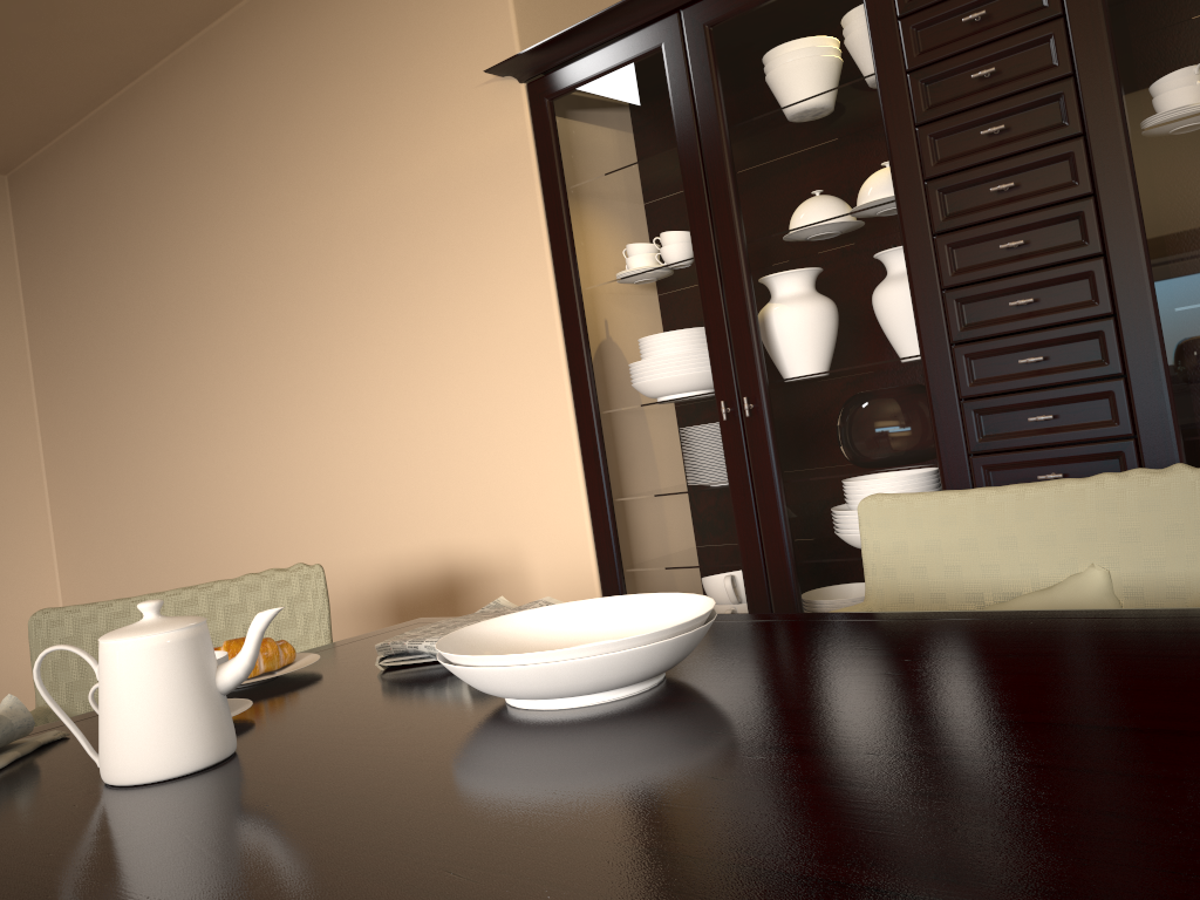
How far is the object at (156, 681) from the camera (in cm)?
97.3
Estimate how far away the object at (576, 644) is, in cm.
104.1
